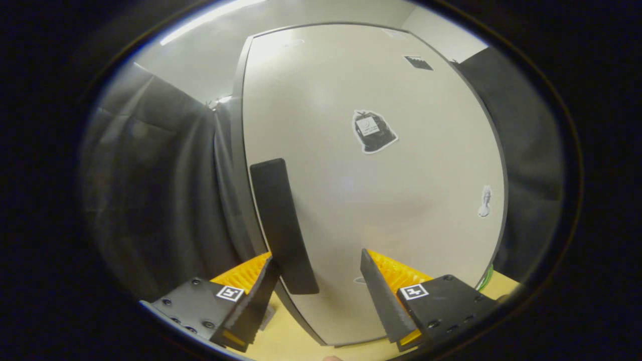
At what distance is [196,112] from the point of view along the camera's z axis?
600 millimetres

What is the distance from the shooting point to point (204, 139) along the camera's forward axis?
2.208ft

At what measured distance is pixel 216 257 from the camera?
0.55 meters

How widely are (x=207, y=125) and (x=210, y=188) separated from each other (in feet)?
1.42

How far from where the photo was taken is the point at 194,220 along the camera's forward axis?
0.51 m

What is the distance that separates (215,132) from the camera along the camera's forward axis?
2.512ft

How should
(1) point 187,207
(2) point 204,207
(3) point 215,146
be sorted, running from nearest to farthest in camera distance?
(1) point 187,207 → (2) point 204,207 → (3) point 215,146

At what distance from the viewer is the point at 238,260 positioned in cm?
66.3

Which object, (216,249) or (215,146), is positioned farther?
(215,146)

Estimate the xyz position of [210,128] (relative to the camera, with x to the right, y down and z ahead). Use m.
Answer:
(-0.671, -0.393, 0.735)

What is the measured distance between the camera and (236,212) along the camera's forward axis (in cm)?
69.9

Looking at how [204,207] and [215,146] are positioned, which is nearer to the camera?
[204,207]

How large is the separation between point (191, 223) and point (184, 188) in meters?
0.17

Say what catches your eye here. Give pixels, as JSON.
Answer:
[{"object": "handle", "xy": [283, 225]}]

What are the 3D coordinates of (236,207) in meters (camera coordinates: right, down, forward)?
(-0.426, 0.113, 0.704)

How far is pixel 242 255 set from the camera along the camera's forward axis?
67.3 centimetres

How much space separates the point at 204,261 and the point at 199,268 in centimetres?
5.1

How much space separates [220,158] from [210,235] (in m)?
0.46
